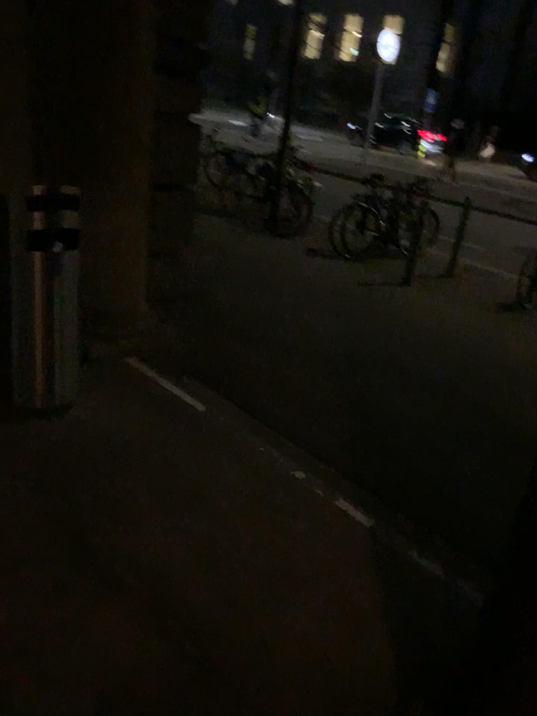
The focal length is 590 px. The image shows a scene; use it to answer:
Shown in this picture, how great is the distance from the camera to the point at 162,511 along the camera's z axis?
2264 mm

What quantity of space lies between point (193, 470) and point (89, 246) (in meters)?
1.55

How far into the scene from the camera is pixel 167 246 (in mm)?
4867

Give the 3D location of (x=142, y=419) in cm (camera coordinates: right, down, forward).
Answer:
(-61, 34, 288)

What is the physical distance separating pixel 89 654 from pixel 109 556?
384 millimetres

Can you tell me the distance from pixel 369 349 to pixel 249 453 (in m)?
2.19

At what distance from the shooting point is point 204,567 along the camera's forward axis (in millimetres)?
2021

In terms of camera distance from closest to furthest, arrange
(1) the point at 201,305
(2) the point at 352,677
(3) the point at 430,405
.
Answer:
1. (2) the point at 352,677
2. (3) the point at 430,405
3. (1) the point at 201,305

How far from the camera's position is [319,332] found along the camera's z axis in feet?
15.9

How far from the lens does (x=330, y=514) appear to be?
239 centimetres

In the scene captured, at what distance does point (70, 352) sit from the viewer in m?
2.67

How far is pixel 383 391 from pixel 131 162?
2.15 metres

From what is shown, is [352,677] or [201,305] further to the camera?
[201,305]

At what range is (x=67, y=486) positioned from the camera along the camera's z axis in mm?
2318

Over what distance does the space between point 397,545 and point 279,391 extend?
1.63 metres

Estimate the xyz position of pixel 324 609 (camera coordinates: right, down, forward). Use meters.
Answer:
(0.19, 0.84, 1.93)

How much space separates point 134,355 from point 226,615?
1.98 m

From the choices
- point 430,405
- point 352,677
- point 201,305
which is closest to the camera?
point 352,677

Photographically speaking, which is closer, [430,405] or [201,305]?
[430,405]

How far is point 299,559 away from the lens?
2.13m

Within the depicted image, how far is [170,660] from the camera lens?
1.67 meters

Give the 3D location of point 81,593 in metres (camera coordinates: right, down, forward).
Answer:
(-0.58, 0.76, 1.85)
